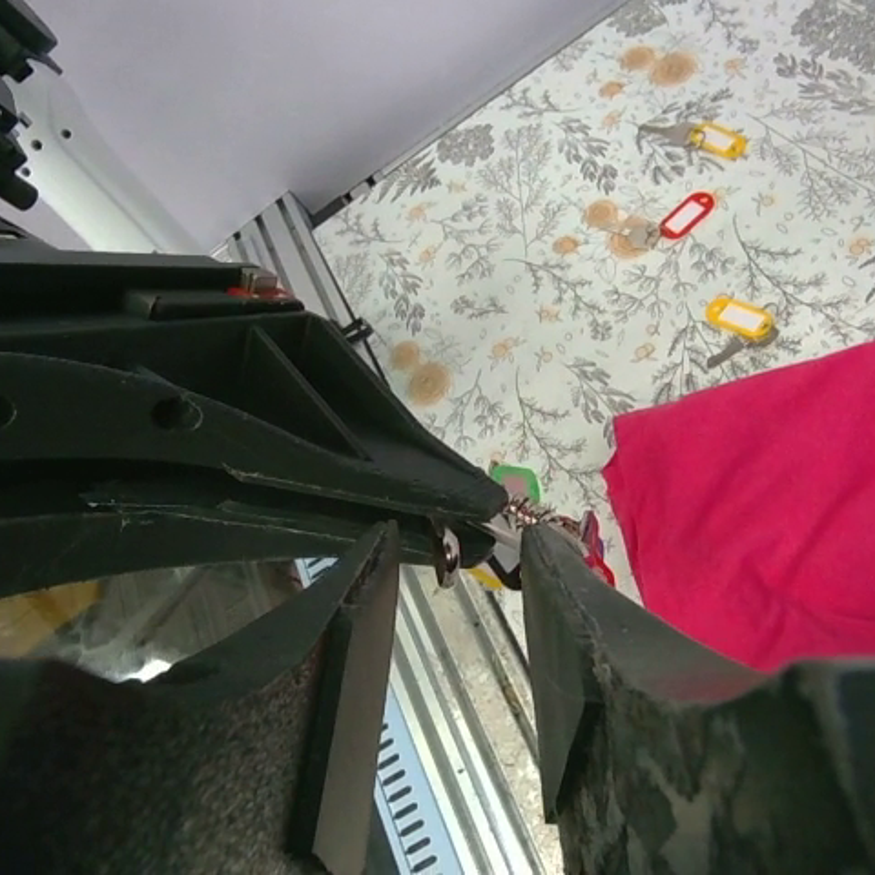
How far sideways must you move the gripper to be aligned with the cloth located at (835, 505)? A rough figure will do.
=> Roughly 0.22 m to the right for the cloth located at (835, 505).
